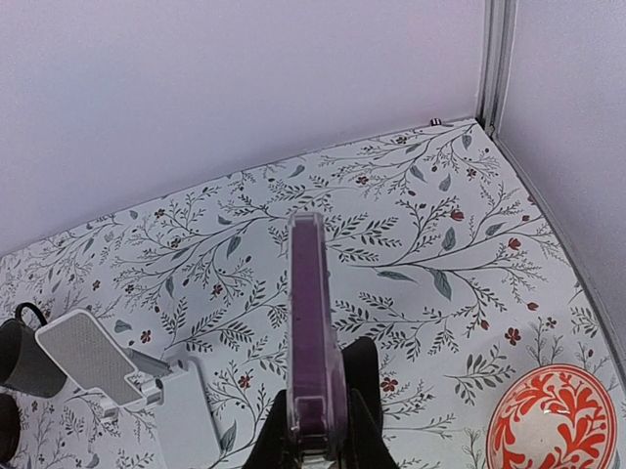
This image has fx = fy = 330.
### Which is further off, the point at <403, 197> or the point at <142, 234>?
the point at <142, 234>

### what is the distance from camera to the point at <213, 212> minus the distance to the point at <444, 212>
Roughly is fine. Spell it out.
three inches

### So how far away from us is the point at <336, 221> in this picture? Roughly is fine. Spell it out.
fifteen inches

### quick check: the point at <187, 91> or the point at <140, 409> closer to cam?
the point at <140, 409>

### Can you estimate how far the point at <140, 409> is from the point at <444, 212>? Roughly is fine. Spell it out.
sixteen inches

